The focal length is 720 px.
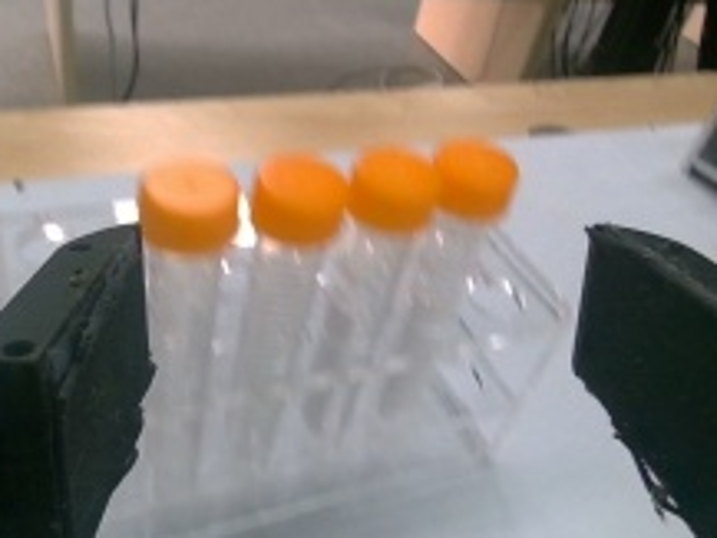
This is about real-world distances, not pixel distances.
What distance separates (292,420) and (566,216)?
0.792 feet

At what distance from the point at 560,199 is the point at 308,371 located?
260mm

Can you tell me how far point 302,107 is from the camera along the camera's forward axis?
0.470 m

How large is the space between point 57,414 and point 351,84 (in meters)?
1.985

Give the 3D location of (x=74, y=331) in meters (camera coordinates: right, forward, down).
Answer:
(-0.030, 0.074, 0.007)

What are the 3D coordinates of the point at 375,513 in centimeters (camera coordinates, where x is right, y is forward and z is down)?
(0.5, 23.4, 7.9)

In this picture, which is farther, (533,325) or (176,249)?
(533,325)

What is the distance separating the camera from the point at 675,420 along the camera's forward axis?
8.8 centimetres

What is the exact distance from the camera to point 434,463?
0.825ft

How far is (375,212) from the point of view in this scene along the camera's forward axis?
16.0cm

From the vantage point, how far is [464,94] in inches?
20.83

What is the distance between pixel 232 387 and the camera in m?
0.174

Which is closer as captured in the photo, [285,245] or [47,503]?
[47,503]

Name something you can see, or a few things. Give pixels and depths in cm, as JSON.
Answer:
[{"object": "tubes", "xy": [318, 199], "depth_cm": 14.9}, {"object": "rack", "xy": [467, 397], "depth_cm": 24.0}]

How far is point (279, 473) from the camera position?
0.726 feet

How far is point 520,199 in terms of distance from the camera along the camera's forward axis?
396 mm

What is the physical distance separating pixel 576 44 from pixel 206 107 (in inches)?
62.49

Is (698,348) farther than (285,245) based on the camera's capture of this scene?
No
